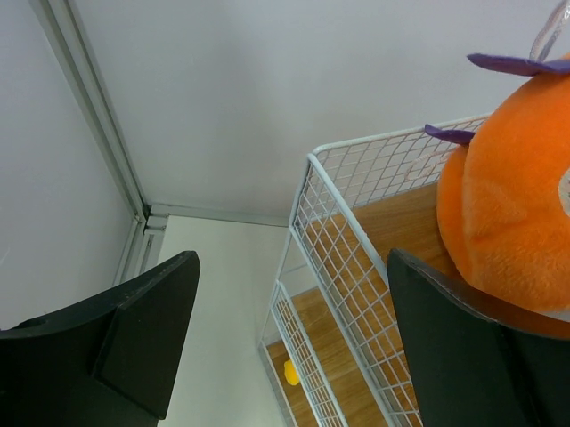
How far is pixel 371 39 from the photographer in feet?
1.32

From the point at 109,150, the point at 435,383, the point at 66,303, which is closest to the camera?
the point at 435,383

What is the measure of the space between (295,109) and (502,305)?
1.467 ft

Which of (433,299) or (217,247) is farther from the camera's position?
(217,247)

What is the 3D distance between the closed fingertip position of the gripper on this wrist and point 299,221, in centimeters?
9.3

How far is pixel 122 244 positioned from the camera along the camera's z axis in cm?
66.7

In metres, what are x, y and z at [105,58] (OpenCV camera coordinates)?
(-0.233, -0.198, 0.436)

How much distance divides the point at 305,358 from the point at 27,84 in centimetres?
40.3

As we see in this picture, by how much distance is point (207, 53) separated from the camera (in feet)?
1.40

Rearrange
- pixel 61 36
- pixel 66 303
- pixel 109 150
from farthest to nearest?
pixel 109 150 → pixel 66 303 → pixel 61 36

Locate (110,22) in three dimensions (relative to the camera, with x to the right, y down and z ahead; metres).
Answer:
(-0.206, -0.221, 0.396)

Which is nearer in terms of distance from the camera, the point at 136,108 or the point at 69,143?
the point at 69,143

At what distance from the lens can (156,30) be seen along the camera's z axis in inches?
15.84

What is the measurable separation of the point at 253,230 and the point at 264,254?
0.06 metres

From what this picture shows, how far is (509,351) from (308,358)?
0.984 ft

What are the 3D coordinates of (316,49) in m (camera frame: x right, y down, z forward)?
(0.032, -0.198, 0.416)

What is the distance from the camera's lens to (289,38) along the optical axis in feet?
1.33

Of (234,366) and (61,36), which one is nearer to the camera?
(61,36)

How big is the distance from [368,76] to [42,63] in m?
0.38

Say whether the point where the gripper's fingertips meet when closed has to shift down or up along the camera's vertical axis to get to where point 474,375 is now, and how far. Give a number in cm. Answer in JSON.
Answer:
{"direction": "down", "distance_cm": 1.7}

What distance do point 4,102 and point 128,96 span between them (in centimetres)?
17.1

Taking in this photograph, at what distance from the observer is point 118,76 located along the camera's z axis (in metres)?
0.46

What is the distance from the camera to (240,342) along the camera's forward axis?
23.04 inches

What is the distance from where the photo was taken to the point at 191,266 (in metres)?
0.14

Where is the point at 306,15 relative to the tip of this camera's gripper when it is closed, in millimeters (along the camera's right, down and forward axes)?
(18, -239, 233)

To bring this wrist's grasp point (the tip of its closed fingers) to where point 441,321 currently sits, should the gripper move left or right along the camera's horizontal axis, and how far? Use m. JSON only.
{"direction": "right", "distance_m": 0.040}

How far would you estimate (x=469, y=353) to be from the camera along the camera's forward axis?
3.09 inches
